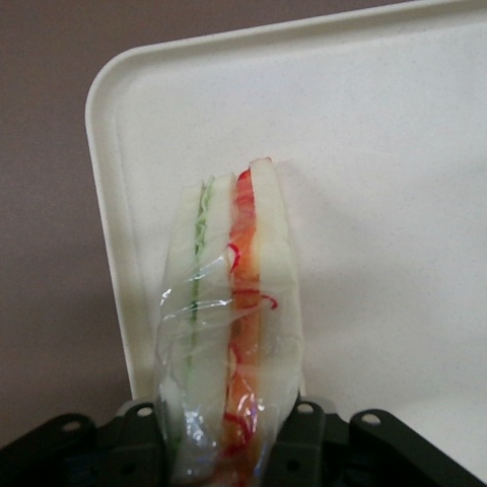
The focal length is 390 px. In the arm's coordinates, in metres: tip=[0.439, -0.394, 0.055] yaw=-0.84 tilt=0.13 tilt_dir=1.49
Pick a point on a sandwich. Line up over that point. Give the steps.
Sandwich: at (230, 325)
Going straight down, the gripper lands at: (253, 374)
Offset right in the picture ≈ 0.000 m
Offset up in the picture ≈ 0.032 m
Picture right, in the arm's axes = (cos(yaw), sin(yaw)) = (cos(-0.84), sin(-0.84)) = (0.667, -0.745)
Picture up, in the arm's axes = (-sin(yaw), cos(yaw)) = (0.745, 0.667)
Move = offset right × picture right + offset up × picture up = 0.000 × (0.667, -0.745) + 0.032 × (0.745, 0.667) = (0.024, 0.021) m
New position = tip + move = (0.439, -0.394) + (0.024, 0.021) = (0.463, -0.373) m
Length of the move = √(0.024² + 0.021²) = 0.032 m
Lined up before the move (within 0.02 m)? 0.032 ≥ 0.02, so no
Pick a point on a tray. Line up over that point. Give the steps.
Tray: at (442, 203)
Going straight down, the gripper lands at: (253, 374)
Offset right in the picture ≈ 0.091 m
Offset up in the picture ≈ 0.072 m
Picture right, in the arm's axes = (cos(yaw), sin(yaw)) = (cos(-0.84), sin(-0.84)) = (0.667, -0.745)
Picture up, in the arm's axes = (-sin(yaw), cos(yaw)) = (0.745, 0.667)
Move = offset right × picture right + offset up × picture up = 0.091 × (0.667, -0.745) + 0.072 × (0.745, 0.667) = (0.114, -0.020) m
New position = tip + move = (0.439, -0.394) + (0.114, -0.020) = (0.553, -0.414) m
Length of the move = √(0.114² + (-0.020)²) = 0.116 m
Lined up before the move (within 0.02 m)? 0.116 ≥ 0.02, so no
